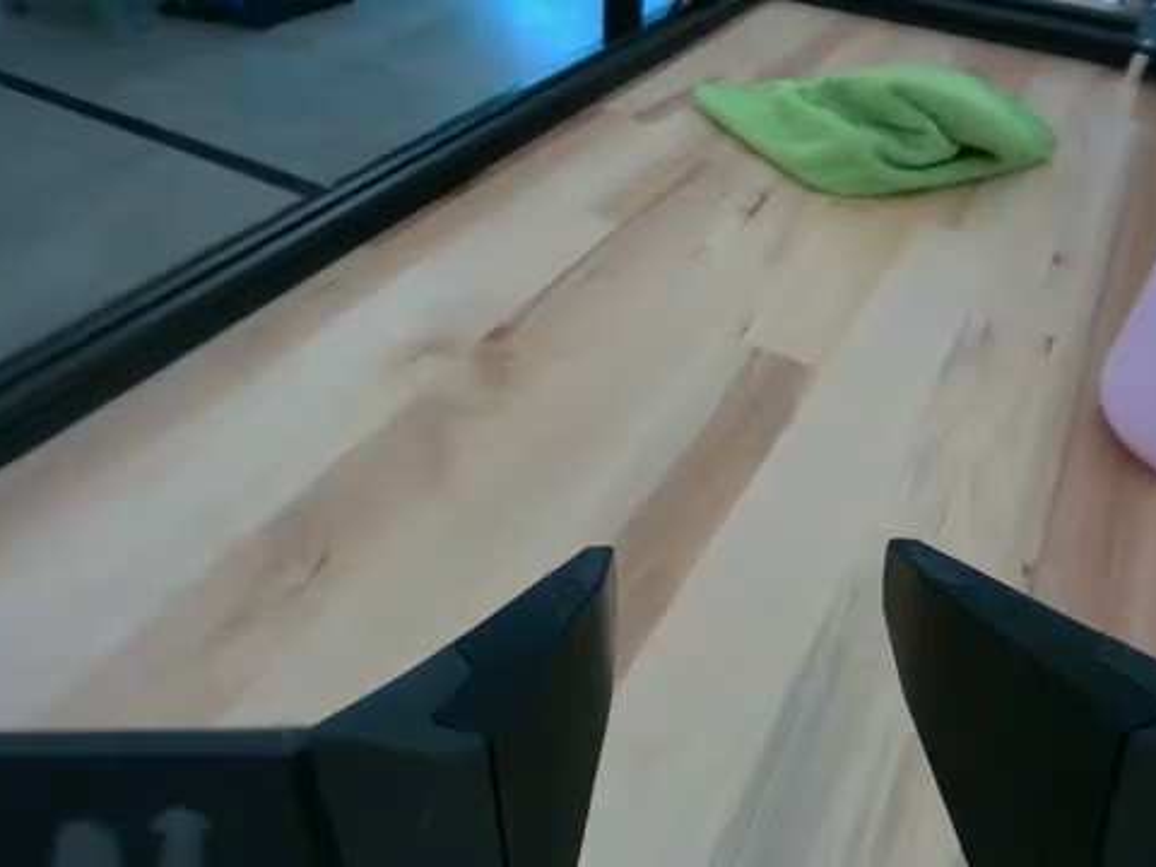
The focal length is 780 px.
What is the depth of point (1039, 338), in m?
0.349
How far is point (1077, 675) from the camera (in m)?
0.067
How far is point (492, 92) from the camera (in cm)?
259.6
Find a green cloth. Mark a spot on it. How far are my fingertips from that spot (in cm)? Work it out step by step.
Where the fingertips would meet: at (747, 577), depth: about 11.0 cm
Green cloth: at (899, 128), depth: about 42.2 cm
Ahead = object depth - fingertip depth = 42.2 - 11.0 = 31.2 cm
Right of the fingertips: about 11.2 cm
Down from the fingertips: about -18.9 cm
Total distance = sqrt(ahead^2 + right^2 + down^2) = sqrt(31.2^2 + 11.2^2 + (-18.9)^2) = 38.2 cm
